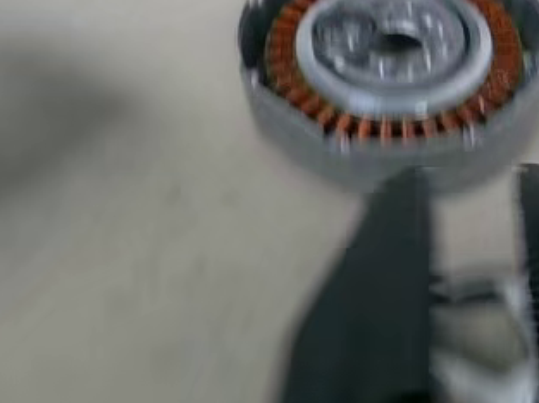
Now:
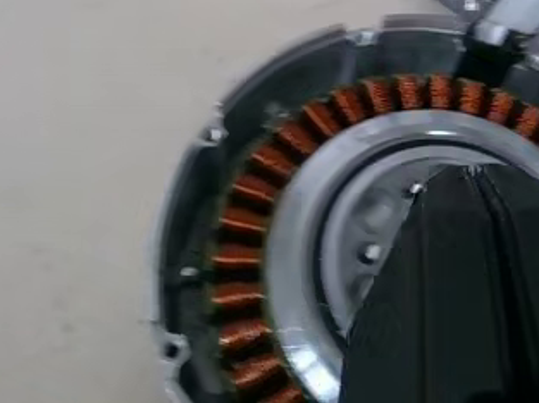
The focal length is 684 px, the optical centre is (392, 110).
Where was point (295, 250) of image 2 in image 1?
[309, 42]
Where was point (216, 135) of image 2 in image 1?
[259, 0]
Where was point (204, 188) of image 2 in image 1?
[258, 22]
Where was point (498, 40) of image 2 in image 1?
out of view
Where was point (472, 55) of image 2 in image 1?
out of view
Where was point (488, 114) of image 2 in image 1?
out of view
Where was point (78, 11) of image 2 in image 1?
out of view
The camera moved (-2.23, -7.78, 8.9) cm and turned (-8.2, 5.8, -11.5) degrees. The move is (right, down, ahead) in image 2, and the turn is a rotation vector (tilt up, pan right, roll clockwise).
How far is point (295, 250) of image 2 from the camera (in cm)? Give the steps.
Same point in image 1: (309, 42)
Lens distortion: small
Corrected for the turn = (309, 42) rotated by (8.2, -5.8, 11.5) degrees = (261, -84)
Disparity in y = -84 - 250 = -334 px
Pixels from centre = -84 - 110 = -194 px
Depth = (focal length × move down - pixels from centre × move ahead) / disparity = (684 × (-7.78) - (-194) × 8.9) / (-334) = (-5321.52 - (-1726.6)) / (-334) = -3594.92 / (-334) = 10.8 cm
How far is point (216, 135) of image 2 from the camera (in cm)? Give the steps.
Same point in image 1: (259, 0)
Lens distortion: small
Corrected for the turn = (259, 0) rotated by (8.2, -5.8, 11.5) degrees = (216, -140)
Disparity in y = -140 - 135 = -275 px
Pixels from centre = -140 - 110 = -250 px
Depth = (focal length × move down - pixels from centre × move ahead) / disparity = (684 × (-7.78) - (-250) × 8.9) / (-275) = (-5321.52 - (-2225)) / (-275) = -3096.52 / (-275) = 11.3 cm
